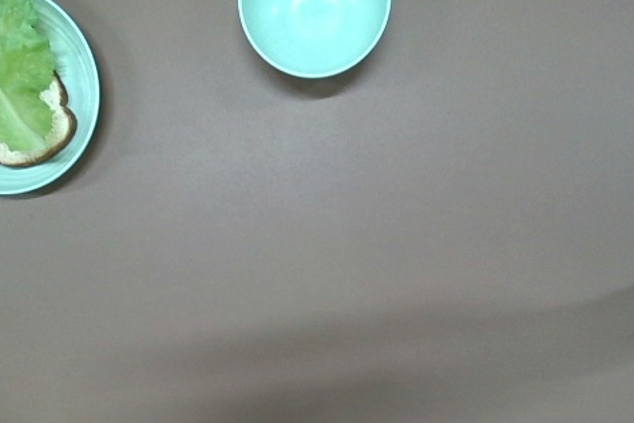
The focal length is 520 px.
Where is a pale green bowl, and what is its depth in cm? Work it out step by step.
Pixel: (313, 10)
Endpoints: (240, 15), (388, 15)
Size in pixels = 388 - 240 = 148 px
Real size ~ 13.3 cm
Distance = focal length * real size / size in pixels = 520 * 13.3 / 148 = 46.7 cm
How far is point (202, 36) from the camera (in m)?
0.502
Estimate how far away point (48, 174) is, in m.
0.507
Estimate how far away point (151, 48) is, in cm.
50.4
